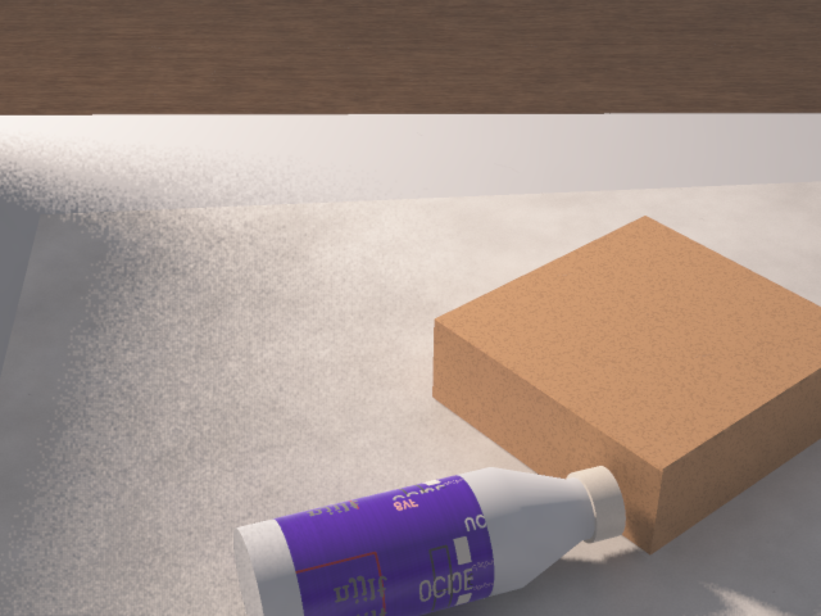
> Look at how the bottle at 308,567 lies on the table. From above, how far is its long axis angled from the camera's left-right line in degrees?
20
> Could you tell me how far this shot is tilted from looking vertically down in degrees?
55
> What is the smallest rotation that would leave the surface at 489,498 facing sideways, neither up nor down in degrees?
76
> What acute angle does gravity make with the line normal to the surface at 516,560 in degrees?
76
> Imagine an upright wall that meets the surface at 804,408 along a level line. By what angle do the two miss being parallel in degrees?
0
